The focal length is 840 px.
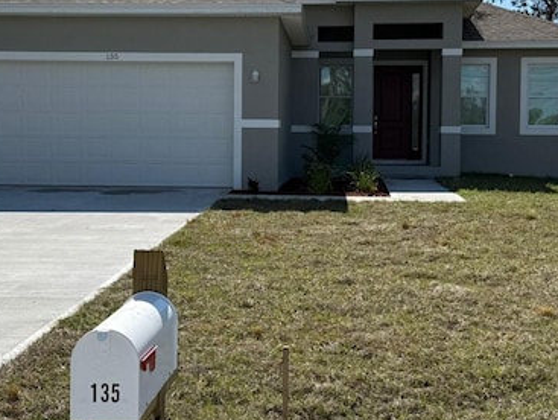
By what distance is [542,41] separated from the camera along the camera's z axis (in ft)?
59.9

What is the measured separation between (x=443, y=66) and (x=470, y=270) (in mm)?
10205

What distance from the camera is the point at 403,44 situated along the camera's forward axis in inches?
680

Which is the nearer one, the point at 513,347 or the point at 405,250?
the point at 513,347

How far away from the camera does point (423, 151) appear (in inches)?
778

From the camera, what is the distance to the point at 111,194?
554 inches

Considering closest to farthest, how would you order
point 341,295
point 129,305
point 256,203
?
point 129,305 → point 341,295 → point 256,203

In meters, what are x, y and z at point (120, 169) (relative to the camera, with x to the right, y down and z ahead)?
(-2.83, -0.72, 15.01)

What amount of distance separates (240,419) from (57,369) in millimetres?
1280

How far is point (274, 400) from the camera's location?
184 inches

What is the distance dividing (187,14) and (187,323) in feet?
30.6

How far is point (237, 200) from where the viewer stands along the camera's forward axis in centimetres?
1339

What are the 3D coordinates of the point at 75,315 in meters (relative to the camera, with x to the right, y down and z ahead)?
(-1.49, 0.77, 6.20)

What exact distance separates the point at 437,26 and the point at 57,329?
13210mm

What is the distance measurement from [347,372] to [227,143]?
401 inches

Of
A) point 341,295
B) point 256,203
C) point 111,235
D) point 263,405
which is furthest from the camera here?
point 256,203

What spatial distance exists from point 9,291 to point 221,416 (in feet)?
10.9

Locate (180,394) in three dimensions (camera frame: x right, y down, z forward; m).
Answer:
(-0.55, 1.02, 4.73)

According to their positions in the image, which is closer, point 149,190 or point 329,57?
point 149,190

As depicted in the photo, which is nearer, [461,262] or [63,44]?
[461,262]

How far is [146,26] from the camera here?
1448 centimetres

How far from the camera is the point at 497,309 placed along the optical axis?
21.3 ft

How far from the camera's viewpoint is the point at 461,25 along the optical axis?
16897 mm
